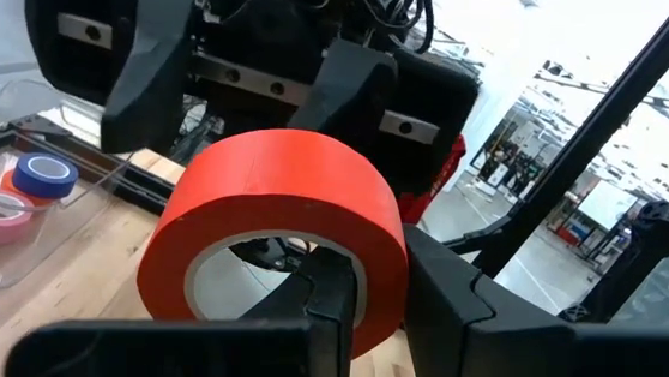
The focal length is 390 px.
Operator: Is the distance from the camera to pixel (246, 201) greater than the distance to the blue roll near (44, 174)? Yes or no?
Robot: no
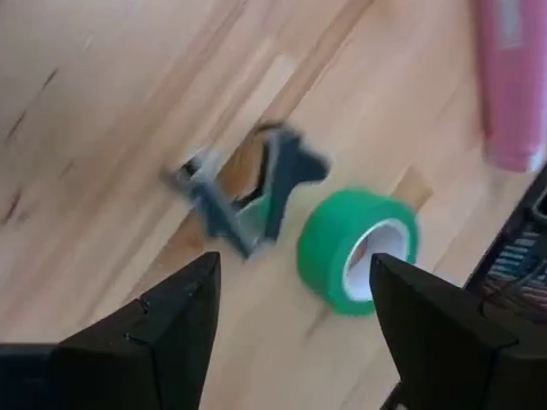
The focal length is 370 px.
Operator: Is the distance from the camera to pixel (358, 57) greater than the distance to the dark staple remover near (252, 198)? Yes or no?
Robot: yes
